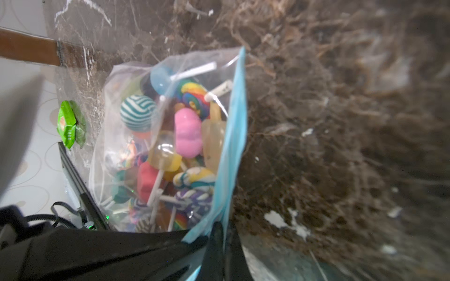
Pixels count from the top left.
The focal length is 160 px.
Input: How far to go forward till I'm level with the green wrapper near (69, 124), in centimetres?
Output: Approximately 19.6 cm
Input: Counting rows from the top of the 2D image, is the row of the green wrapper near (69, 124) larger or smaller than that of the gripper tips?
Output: Smaller
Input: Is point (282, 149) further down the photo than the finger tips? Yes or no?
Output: No
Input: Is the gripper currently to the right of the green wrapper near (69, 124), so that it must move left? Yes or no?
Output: Yes
